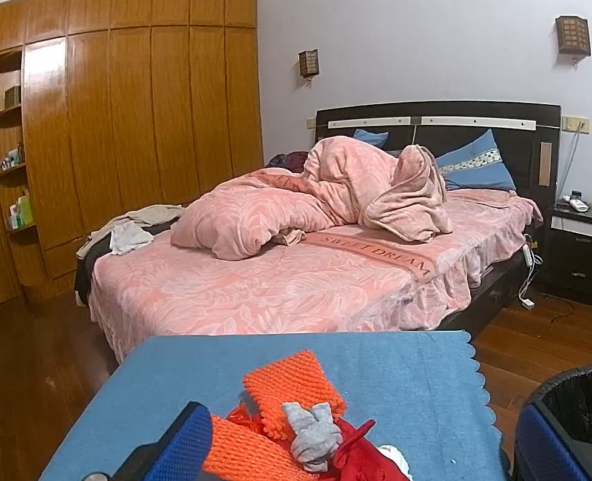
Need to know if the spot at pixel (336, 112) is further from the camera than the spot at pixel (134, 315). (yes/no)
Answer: yes
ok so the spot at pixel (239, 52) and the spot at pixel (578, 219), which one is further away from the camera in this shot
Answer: spot at pixel (239, 52)
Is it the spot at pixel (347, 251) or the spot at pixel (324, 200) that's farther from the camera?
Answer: spot at pixel (324, 200)
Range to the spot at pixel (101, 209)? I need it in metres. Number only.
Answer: 2.84
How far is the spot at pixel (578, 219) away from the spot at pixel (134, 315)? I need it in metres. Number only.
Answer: 1.91
